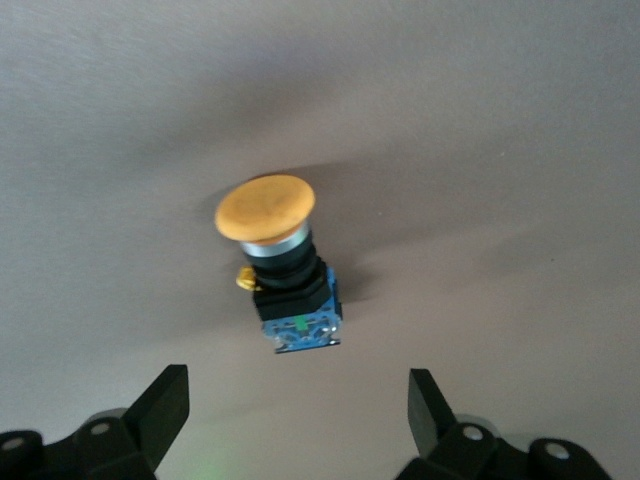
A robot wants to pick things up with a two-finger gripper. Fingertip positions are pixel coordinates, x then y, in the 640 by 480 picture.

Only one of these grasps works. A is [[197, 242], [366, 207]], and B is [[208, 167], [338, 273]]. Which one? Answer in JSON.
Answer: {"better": "A", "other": "slips"}

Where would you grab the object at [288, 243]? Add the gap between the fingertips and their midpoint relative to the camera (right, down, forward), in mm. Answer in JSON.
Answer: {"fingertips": [[207, 244], [369, 258]], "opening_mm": 73, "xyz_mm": [-15, 3, 175]}

